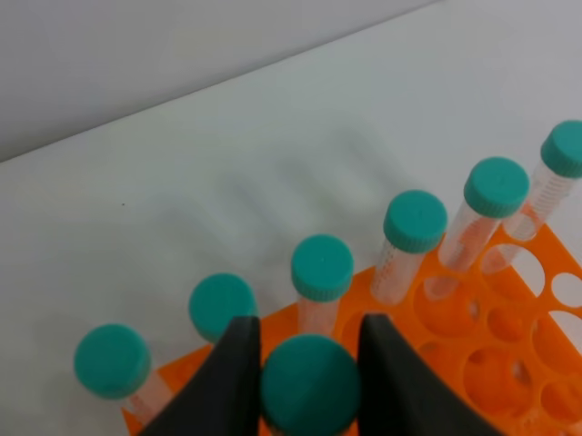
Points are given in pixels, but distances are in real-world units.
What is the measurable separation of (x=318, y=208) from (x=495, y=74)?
16.8 cm

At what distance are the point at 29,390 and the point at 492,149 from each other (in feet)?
0.971

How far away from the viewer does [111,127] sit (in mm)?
355

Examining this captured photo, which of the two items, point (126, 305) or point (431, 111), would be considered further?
point (431, 111)

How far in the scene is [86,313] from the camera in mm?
284

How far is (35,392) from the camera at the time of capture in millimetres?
262

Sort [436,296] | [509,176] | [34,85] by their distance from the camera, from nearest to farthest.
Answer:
[509,176] → [436,296] → [34,85]

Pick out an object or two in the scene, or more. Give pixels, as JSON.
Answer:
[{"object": "upright test tube", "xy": [309, 385]}]

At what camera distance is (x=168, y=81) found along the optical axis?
37.2 centimetres

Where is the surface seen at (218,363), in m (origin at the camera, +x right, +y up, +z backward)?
(-0.013, -0.025, -0.096)

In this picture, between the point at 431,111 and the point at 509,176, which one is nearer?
the point at 509,176

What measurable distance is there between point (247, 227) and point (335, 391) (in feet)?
0.757

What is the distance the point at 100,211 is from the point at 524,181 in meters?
0.227

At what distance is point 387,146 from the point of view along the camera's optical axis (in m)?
0.354

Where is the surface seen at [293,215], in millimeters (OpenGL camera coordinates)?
(-1, 3, -326)

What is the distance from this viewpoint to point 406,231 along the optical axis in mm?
194

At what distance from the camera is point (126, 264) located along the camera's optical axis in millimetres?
299

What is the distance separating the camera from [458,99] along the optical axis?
376 mm
